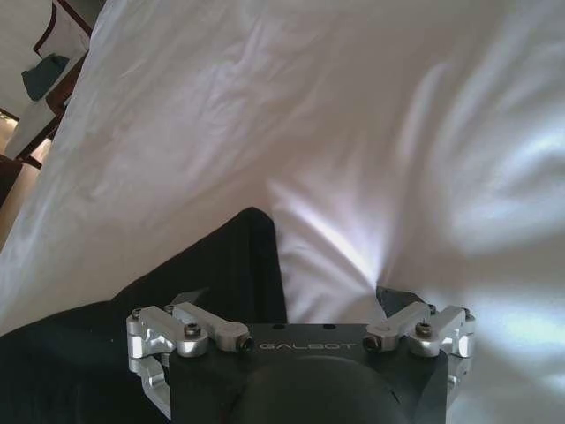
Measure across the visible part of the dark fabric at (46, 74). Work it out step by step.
True size ≈ 46.2 cm
Edge pixels: (26, 88), (67, 61)
Size in pixels = sqrt((67 - 26)^2 + (88 - 61)^2) = 49 px
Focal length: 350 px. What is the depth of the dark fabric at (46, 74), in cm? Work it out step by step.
Depth = focal length * true size / size in pixels = 350 * 46.2 / 49 = 330.0 cm
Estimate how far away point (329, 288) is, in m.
0.215
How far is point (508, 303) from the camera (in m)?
0.155
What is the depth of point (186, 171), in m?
0.394
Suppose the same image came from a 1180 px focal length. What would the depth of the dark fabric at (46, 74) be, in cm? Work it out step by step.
Depth = focal length * true size / size in pixels = 1180 * 46.2 / 49 = 1112.6 cm
